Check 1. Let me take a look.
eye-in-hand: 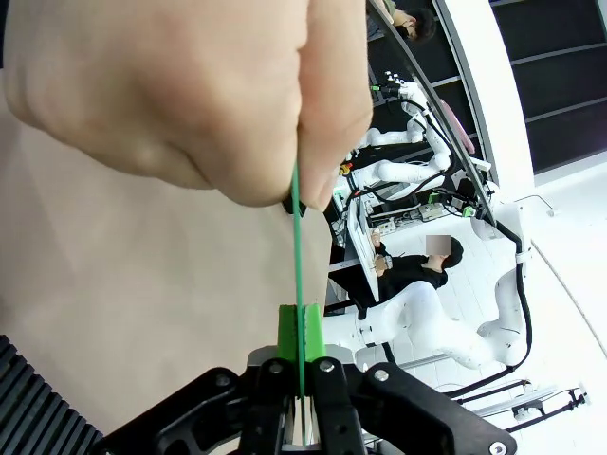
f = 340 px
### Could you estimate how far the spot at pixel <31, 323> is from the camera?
Roughly 17.0 centimeters from the viewpoint.

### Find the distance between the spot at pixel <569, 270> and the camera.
Around 305.2 centimeters.

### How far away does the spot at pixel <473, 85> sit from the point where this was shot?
Somewhere near 386.3 centimeters.

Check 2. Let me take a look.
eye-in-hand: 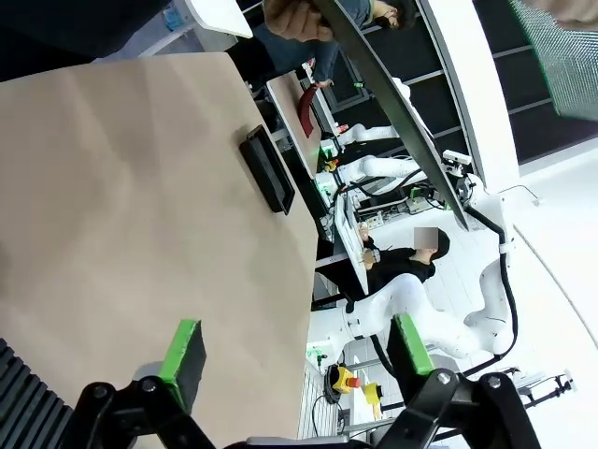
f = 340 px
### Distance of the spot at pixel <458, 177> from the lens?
81.4 centimeters from the camera.

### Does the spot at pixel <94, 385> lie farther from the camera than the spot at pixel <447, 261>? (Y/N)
N

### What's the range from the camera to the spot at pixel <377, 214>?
The depth is 522.9 centimeters.

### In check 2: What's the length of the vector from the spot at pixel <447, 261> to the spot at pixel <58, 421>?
Around 431.1 centimeters, point to point.

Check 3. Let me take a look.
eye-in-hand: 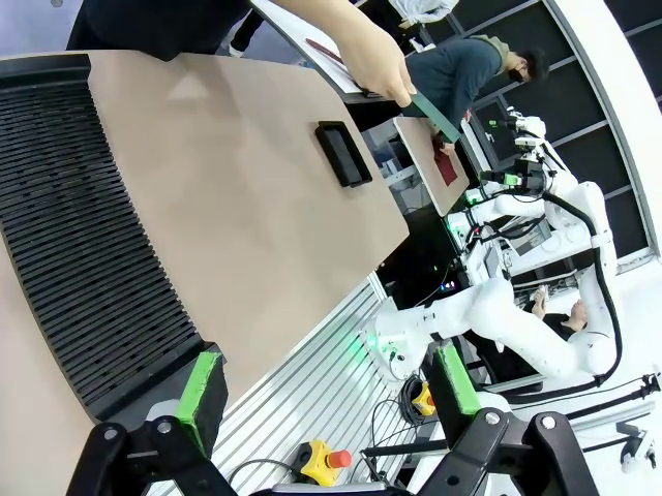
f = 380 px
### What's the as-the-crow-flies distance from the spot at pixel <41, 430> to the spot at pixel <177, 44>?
Approximately 64.8 centimeters.

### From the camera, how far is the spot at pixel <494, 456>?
About 9.3 centimeters.

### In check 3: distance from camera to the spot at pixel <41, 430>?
Looks like 26.2 centimeters.

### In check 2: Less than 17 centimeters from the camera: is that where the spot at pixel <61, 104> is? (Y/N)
N

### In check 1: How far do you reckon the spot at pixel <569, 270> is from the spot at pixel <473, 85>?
It comes to 262.0 centimeters.

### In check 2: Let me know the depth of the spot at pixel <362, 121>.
It's roughly 455.4 centimeters from the lens.

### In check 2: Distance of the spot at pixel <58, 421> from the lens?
Its depth is about 15.7 centimeters.

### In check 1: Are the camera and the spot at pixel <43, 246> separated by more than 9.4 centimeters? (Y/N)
Y

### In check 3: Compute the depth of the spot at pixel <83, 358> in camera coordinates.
I'd say 32.4 centimeters.

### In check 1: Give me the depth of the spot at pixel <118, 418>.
Roughly 20.7 centimeters from the viewpoint.

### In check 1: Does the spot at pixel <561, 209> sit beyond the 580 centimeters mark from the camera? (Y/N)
N

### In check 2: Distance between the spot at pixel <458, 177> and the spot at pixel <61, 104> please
That's roughly 85.6 centimeters.

